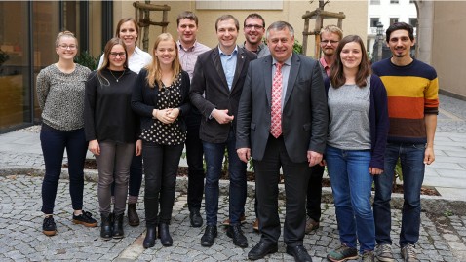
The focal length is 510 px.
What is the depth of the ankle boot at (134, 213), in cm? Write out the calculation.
Edge pixels: (131, 203), (134, 226)
Physical size ≈ 23.6 cm
Apparent size = √((134 − 131)² + (226 − 203)²) = 23 px
Distance from the camera = focal length × physical size / apparent size = 510 × 23.6 / 23 = 523.3 cm
